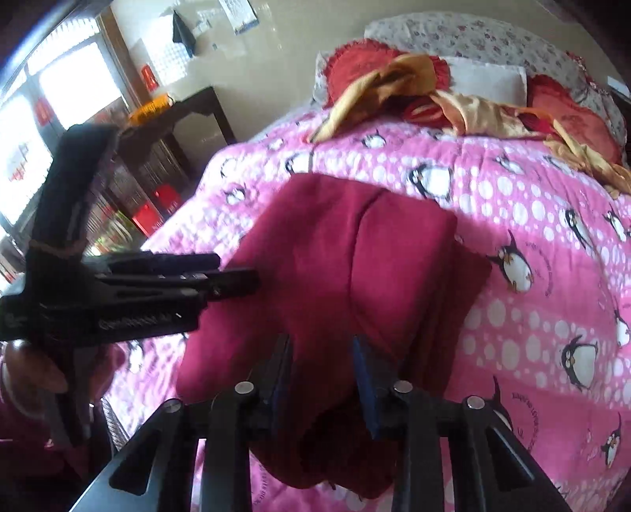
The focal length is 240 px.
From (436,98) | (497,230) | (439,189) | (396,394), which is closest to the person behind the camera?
(396,394)

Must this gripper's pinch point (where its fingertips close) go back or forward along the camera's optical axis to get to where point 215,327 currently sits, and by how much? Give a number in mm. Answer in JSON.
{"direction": "forward", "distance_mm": 31}

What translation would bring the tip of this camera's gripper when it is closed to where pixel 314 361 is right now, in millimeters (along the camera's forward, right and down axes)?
(5, -3, 10)

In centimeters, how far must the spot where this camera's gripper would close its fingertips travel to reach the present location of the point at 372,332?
3.2

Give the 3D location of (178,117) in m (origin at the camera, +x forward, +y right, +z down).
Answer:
(1.104, -0.892, -1.039)

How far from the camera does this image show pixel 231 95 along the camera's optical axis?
1231mm

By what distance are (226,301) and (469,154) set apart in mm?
312

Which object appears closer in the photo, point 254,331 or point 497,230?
point 254,331

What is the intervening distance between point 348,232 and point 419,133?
245 mm

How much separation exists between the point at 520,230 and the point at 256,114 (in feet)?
5.60

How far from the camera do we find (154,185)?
1813mm

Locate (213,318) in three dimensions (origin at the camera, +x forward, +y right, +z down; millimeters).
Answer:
(163, -75, 28)

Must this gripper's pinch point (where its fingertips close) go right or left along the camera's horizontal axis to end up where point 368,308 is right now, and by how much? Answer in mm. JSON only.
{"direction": "right", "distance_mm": 30}

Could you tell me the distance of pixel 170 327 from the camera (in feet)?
0.31

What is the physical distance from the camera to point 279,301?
16.7 centimetres

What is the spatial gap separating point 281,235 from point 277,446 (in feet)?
0.52

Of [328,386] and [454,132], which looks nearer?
[328,386]

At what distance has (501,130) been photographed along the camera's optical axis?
0.787ft

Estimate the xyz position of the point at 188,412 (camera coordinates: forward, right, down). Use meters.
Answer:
(0.067, -0.045, 0.046)

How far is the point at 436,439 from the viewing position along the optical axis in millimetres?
51

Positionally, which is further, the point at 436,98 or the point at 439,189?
the point at 436,98

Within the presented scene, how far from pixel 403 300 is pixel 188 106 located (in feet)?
5.80

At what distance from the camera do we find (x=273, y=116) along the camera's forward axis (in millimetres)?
1323

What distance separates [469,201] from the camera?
207 mm

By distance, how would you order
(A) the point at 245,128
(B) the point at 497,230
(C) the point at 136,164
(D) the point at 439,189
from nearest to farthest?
(B) the point at 497,230
(D) the point at 439,189
(C) the point at 136,164
(A) the point at 245,128

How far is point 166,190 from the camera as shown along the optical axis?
4.239 feet

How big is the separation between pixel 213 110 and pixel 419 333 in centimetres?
188.6
